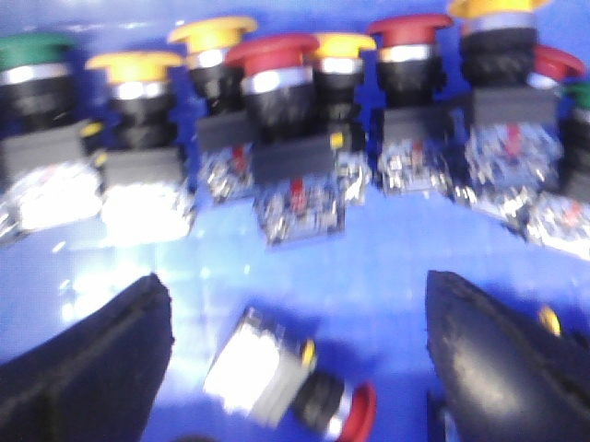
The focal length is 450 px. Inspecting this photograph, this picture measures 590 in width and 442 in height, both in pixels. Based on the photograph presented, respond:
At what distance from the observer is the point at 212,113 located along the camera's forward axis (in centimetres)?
20.0

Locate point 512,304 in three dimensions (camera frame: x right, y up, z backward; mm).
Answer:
(117, -56, -247)

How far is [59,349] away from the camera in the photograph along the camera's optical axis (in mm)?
73

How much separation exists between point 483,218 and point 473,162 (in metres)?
0.071

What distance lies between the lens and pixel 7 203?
197mm

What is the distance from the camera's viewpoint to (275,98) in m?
0.172

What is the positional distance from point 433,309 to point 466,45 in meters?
0.129

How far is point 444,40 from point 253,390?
0.197m

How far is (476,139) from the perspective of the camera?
18.0 centimetres

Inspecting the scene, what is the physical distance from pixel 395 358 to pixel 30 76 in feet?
0.716

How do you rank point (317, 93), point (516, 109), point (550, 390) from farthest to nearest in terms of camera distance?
1. point (317, 93)
2. point (516, 109)
3. point (550, 390)

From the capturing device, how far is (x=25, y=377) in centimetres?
6.5

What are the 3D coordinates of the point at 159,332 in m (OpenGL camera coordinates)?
(-0.029, -0.029, -0.098)

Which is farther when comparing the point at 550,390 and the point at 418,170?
the point at 418,170

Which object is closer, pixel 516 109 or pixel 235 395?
pixel 516 109

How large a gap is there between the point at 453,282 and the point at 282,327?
0.486ft

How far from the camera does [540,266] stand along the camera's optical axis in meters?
0.245

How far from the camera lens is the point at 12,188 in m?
0.195

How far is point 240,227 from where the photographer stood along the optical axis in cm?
23.5

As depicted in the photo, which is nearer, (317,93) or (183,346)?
(317,93)

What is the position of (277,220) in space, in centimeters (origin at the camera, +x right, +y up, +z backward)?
(-0.7, -0.8, -17.8)

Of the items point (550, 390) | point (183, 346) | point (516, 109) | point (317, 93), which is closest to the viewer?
point (550, 390)
